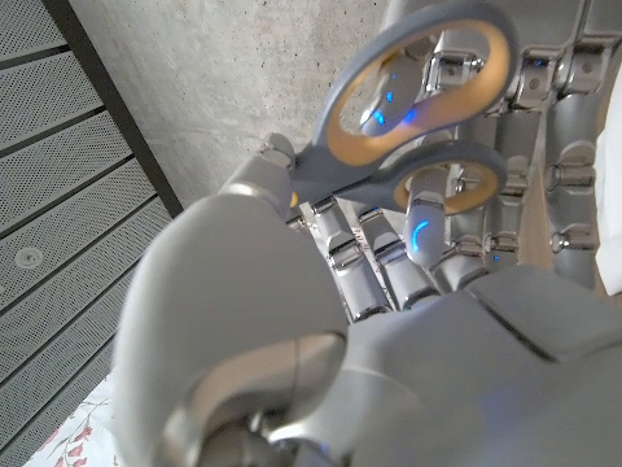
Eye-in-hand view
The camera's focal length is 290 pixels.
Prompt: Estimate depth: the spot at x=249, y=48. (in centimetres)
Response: It's about 88.5 centimetres away.

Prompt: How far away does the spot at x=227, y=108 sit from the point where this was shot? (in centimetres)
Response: About 106.5 centimetres from the camera.

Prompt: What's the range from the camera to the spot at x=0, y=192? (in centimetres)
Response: Looks like 105.1 centimetres.

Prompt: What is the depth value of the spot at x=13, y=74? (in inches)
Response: Roughly 41.0 inches.

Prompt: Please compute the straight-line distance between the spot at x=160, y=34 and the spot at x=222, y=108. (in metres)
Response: Close to 0.269 metres.

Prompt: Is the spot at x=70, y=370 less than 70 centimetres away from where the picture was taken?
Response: nope

